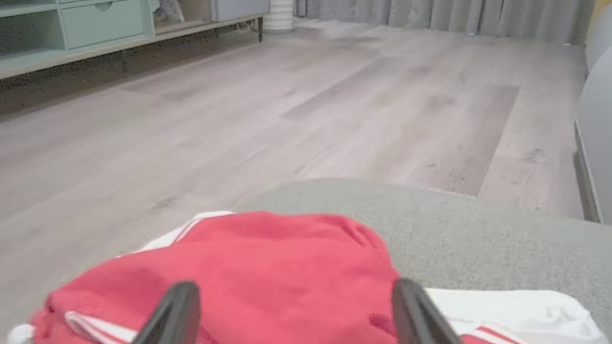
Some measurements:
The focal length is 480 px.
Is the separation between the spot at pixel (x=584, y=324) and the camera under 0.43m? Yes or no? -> Yes
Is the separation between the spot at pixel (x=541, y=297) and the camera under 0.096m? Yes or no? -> No
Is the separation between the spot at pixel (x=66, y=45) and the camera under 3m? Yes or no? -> Yes
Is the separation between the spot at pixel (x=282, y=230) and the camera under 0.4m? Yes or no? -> Yes
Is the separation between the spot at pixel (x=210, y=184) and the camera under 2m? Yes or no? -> Yes
